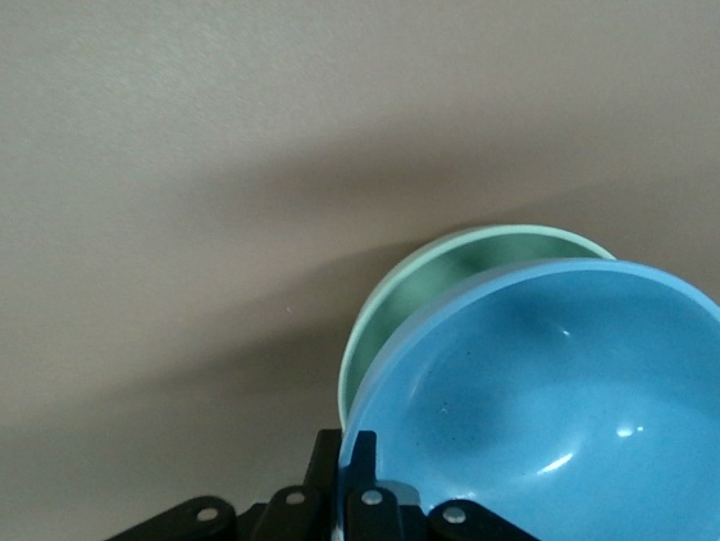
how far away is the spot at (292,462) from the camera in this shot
26.1 cm
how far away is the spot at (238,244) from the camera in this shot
22.4 cm
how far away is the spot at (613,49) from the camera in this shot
21.4 cm
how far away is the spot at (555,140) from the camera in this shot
22.4 cm
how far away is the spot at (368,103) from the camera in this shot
21.2 cm
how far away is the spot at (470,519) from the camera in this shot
10.6 cm
